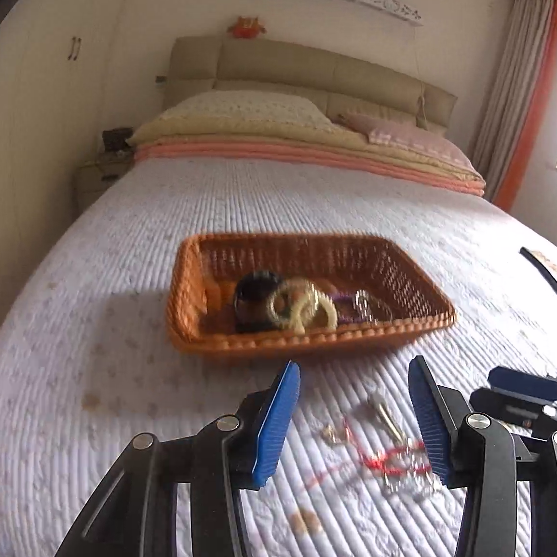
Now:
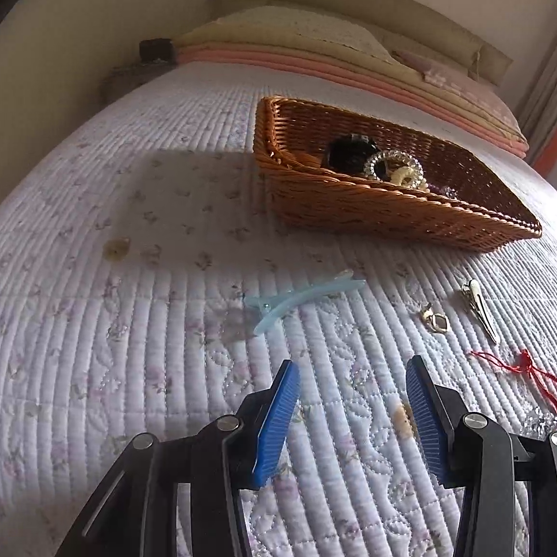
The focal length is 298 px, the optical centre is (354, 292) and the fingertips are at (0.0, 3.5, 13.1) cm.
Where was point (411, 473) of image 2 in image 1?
out of view
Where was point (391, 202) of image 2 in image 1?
[281, 349]
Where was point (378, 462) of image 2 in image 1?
[279, 550]
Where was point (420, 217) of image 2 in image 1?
[316, 348]
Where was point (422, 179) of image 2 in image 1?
[321, 302]
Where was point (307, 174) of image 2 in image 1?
[203, 345]
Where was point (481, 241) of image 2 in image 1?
[394, 341]
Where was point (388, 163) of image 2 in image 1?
[289, 293]
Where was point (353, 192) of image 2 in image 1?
[244, 351]
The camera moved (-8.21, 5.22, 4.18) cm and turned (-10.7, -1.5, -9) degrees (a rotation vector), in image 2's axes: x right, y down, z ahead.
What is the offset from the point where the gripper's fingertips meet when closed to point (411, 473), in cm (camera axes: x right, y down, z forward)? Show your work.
Match in image 1: out of view, so can't triangulate
Depth by eye ≈ 12.7 cm
Right of the camera ≈ 2.8 cm
Down from the camera ≈ 9.0 cm
From the fingertips = (right, down, depth) - fingertips = (2.8, 9.0, 12.7) - (0.0, 3.5, 13.1) = (2.8, 5.5, -0.4) cm
Between the fingers? no
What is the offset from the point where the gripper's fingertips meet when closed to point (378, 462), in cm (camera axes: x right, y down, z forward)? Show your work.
Match in image 1: (279, 550)
Lens distortion: too large to triangulate
Depth by eye ≈ 12.7 cm
Right of the camera ≈ 1.2 cm
Down from the camera ≈ 8.2 cm
From the fingertips = (right, down, depth) - fingertips = (1.2, 8.2, 12.7) - (0.0, 3.5, 13.1) = (1.2, 4.7, -0.4) cm
Between the fingers? no
